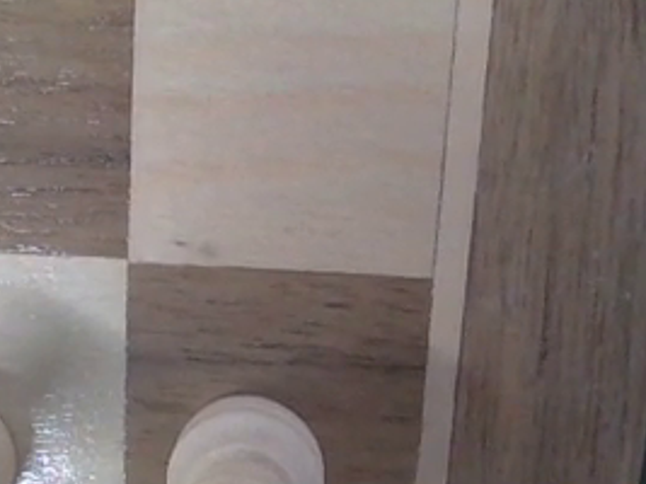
Question: From this vantage point, how far off is point (160, 473)?
Answer: 10 centimetres

Question: Depth estimate for point (395, 170), please.
Answer: 9 centimetres

Question: how far away is point (160, 473) from point (608, 461)
Answer: 5 centimetres

Question: i need the depth for point (642, 197)
Answer: 10 centimetres

